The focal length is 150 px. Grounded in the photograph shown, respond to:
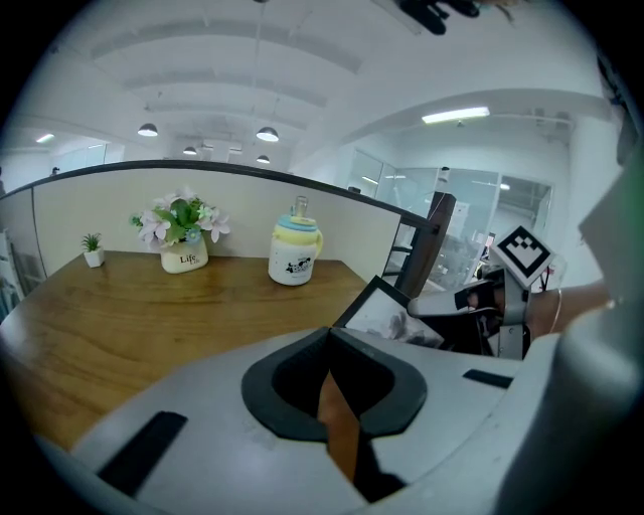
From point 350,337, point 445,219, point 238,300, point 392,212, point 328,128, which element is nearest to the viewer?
point 350,337

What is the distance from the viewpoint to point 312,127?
353.8 cm

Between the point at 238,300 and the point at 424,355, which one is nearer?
the point at 424,355

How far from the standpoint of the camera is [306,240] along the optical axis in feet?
1.128

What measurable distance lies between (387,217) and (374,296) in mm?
528

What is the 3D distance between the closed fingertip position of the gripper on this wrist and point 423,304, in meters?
0.126

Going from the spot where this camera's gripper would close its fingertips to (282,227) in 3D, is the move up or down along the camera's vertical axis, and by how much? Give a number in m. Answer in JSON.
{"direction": "up", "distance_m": 0.115}

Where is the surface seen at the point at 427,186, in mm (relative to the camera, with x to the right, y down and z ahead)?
(2232, -1510, 2811)

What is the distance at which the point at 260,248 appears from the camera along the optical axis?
1.541 feet

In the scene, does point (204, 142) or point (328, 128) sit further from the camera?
point (204, 142)

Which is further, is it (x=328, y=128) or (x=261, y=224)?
(x=328, y=128)

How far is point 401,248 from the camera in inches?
36.14

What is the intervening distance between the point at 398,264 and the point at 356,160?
3.111 meters

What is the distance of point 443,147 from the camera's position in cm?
227.5

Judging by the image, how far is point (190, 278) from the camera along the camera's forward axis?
288mm

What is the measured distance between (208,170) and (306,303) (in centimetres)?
43.9

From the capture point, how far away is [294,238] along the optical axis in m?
0.331

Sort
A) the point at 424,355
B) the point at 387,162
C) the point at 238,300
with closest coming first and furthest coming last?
the point at 424,355
the point at 238,300
the point at 387,162

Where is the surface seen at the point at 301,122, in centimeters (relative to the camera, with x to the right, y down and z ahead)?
(-70.6, -387.4, 355.3)

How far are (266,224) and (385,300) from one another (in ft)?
1.305

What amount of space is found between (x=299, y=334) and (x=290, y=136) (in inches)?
216.07

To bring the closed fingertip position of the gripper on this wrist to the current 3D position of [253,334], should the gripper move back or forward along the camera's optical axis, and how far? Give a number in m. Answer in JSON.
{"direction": "forward", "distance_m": 0.104}

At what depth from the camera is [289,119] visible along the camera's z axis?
11.219 ft

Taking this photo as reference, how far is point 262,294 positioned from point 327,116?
4.252 m

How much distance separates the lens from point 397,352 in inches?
2.67

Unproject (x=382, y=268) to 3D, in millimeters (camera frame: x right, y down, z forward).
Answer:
(299, 68, 764)

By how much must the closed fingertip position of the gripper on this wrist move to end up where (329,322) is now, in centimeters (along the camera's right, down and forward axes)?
(0.0, 7.9, 17.2)
